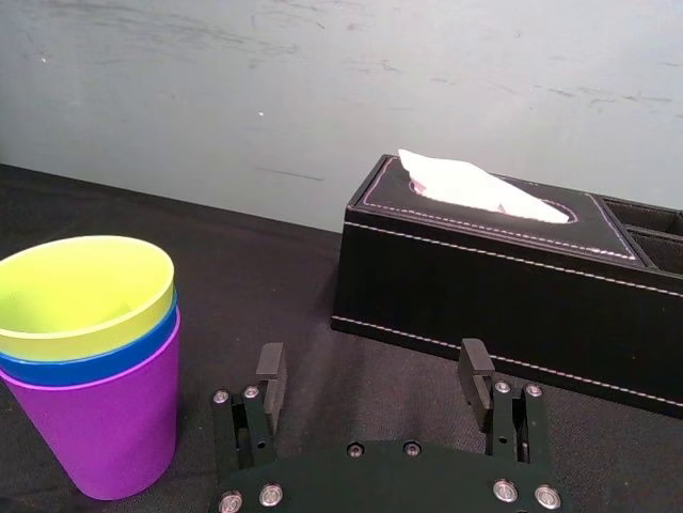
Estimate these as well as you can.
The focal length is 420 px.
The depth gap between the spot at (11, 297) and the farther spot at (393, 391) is 0.107m.
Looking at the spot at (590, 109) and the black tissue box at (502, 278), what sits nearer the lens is the black tissue box at (502, 278).
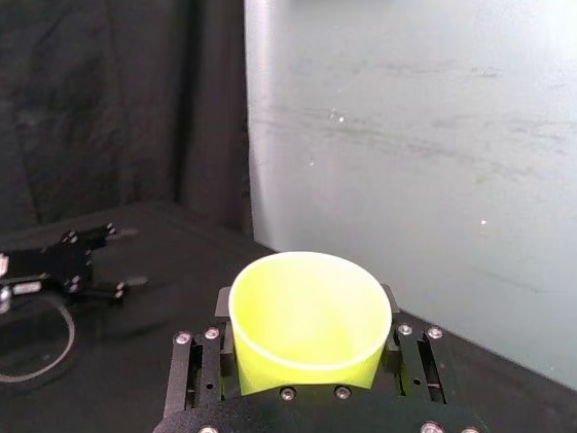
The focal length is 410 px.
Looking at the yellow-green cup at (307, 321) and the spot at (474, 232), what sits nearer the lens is the yellow-green cup at (307, 321).
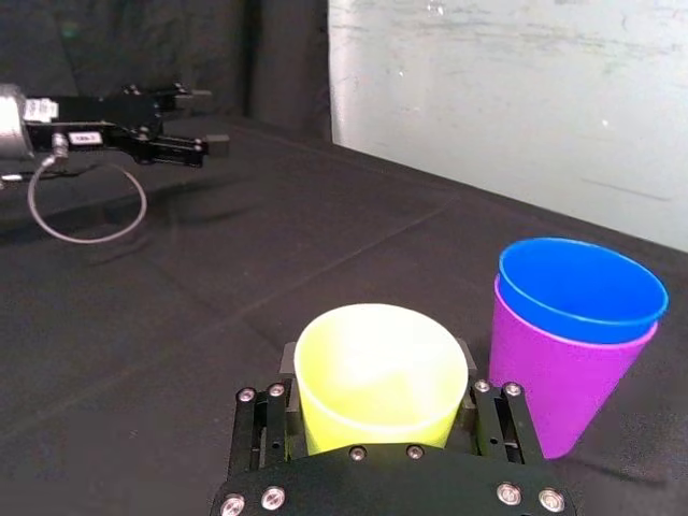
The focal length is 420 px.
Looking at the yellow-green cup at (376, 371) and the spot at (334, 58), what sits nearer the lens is the yellow-green cup at (376, 371).
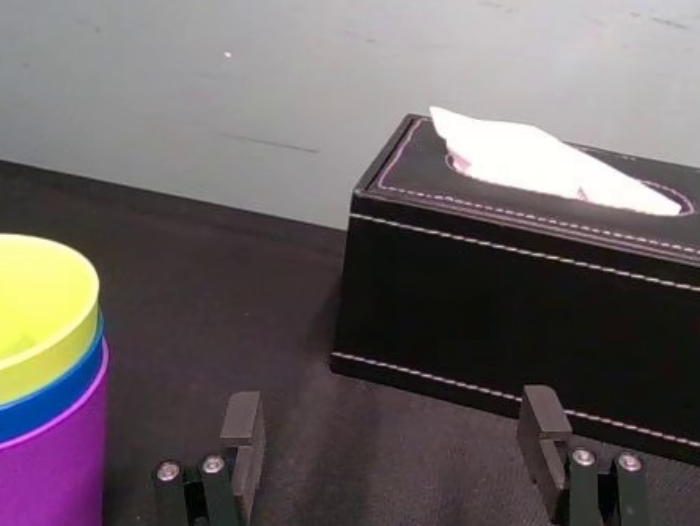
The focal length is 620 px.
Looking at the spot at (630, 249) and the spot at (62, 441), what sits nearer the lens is the spot at (62, 441).
